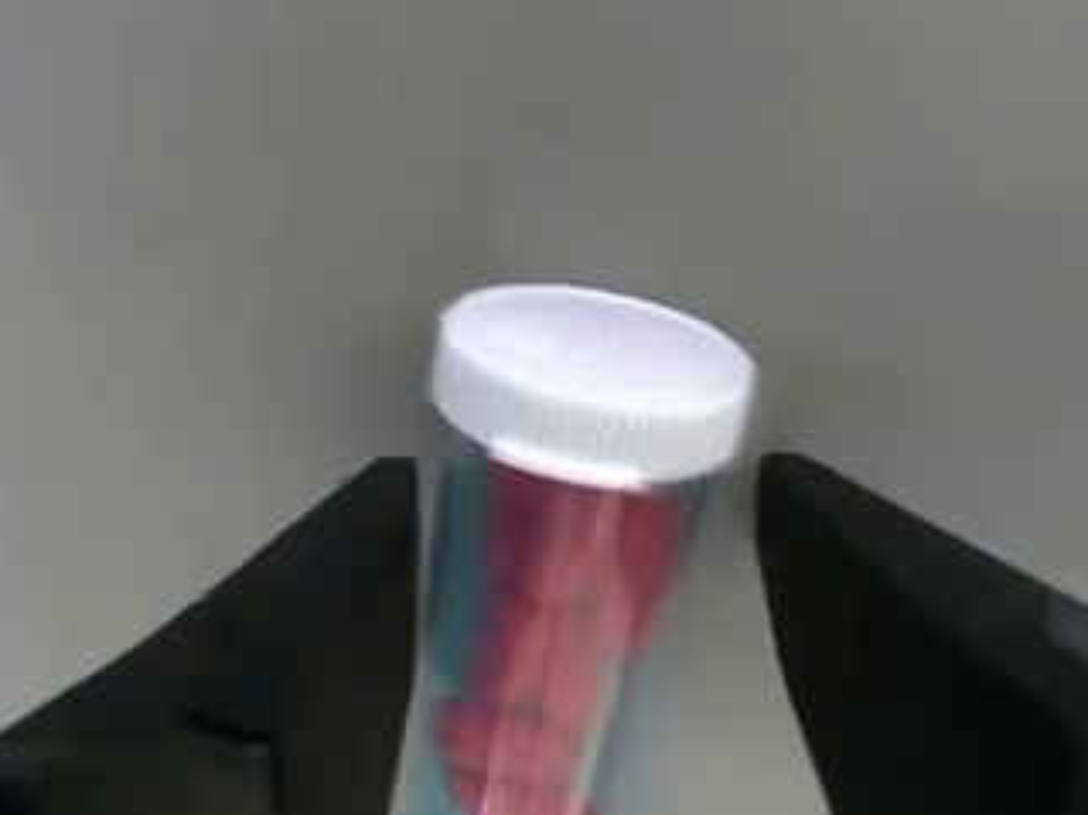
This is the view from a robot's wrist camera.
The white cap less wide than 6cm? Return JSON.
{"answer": true}
